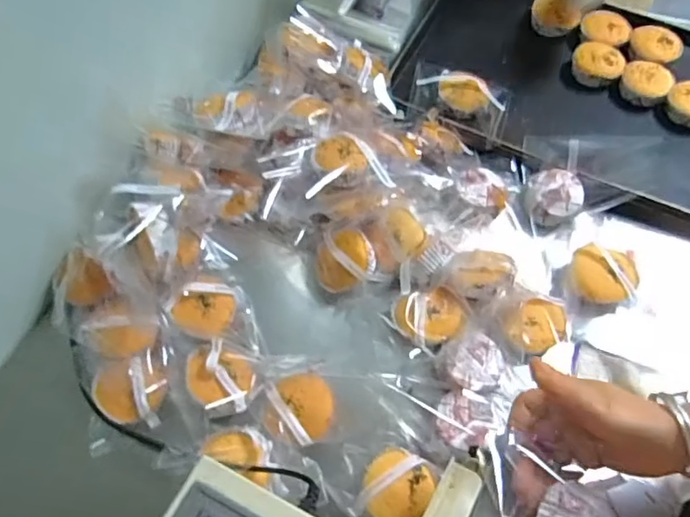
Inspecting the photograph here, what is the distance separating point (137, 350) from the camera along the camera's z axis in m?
0.625

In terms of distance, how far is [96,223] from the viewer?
0.664 m

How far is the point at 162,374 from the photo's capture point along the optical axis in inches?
24.50

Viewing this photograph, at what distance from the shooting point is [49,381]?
682 millimetres

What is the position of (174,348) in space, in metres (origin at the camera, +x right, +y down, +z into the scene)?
(-0.205, 0.108, 0.647)

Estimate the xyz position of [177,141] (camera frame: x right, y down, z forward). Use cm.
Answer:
(-21.2, -14.9, 68.6)

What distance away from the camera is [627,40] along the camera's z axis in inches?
35.24

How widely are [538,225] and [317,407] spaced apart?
0.405 m

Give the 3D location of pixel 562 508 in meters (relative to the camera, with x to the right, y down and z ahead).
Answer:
(0.160, 0.184, 0.397)

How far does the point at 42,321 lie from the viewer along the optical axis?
0.696m

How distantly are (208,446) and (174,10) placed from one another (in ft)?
3.020

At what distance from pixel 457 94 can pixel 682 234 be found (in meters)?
0.377

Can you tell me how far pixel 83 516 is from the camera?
64.5 centimetres

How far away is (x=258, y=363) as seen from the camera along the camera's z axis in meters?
0.621

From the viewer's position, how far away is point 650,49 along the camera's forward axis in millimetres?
887

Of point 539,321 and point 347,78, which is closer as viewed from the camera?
point 539,321

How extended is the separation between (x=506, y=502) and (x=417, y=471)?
0.180 m

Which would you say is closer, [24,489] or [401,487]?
[401,487]

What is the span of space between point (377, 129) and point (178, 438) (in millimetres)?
479

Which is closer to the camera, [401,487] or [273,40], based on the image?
[401,487]

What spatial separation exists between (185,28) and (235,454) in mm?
934

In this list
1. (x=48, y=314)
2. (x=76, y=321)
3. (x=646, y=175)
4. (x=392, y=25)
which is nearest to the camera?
(x=76, y=321)

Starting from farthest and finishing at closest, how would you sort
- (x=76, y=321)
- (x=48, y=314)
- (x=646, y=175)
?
(x=646, y=175) > (x=48, y=314) > (x=76, y=321)
